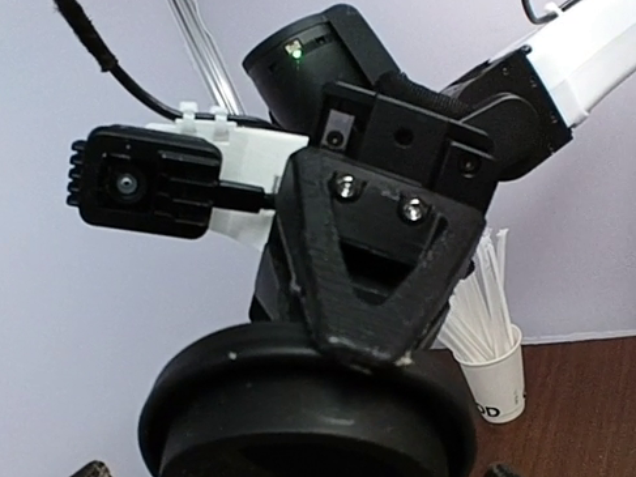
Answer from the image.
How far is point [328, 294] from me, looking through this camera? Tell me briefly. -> I'd estimate 9 centimeters.
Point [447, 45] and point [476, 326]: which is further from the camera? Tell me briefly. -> Looks like point [447, 45].
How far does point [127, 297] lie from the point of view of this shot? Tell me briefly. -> Somewhere near 63 centimeters.
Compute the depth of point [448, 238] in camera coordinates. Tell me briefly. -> Roughly 12 centimeters.
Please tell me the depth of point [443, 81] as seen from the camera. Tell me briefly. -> Its depth is about 62 centimeters.
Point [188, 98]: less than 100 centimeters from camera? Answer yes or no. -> Yes
